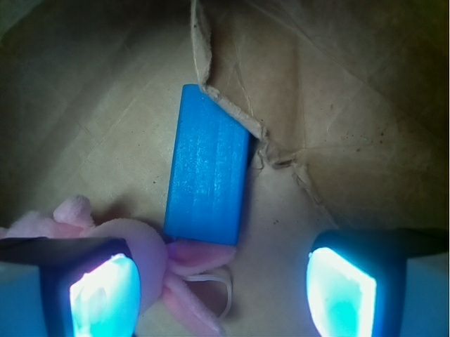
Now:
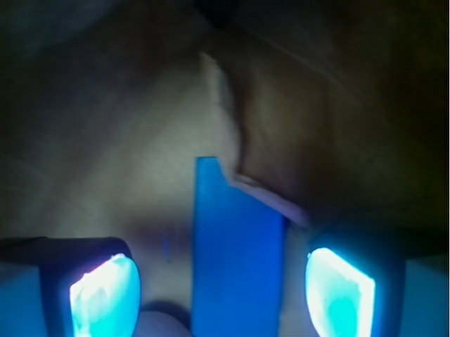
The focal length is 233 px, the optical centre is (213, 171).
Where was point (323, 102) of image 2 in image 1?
[292, 54]
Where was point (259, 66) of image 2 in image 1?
[241, 21]
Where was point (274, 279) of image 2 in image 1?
[236, 188]
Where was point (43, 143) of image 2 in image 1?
[62, 70]
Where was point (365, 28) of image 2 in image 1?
out of view
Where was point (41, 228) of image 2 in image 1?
[49, 146]
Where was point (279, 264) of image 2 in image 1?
[241, 176]
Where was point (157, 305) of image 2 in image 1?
[139, 220]
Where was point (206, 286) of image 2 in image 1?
[179, 190]
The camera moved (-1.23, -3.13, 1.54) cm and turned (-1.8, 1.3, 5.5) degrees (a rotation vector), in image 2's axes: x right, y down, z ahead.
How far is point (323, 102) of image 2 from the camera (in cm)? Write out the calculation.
In image 1: (292, 54)
Lens distortion: small
Without the rotation = (292, 54) rotated by (1.8, -1.3, -5.5) degrees = (275, 39)
Shift in y = 39 - 102 = -63 px
Pixels from centre = 39 - 171 = -132 px
Depth = (focal length × move down - pixels from centre × move ahead) / shift = (233 × (-3.13) - (-132) × 1.54) / (-63) = (-729.29 - (-203.28)) / (-63) = -526.01 / (-63) = 8.3 cm
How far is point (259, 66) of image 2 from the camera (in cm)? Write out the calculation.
In image 1: (241, 21)
Lens distortion: too large to triangulate
Depth ≈ 7.8 cm
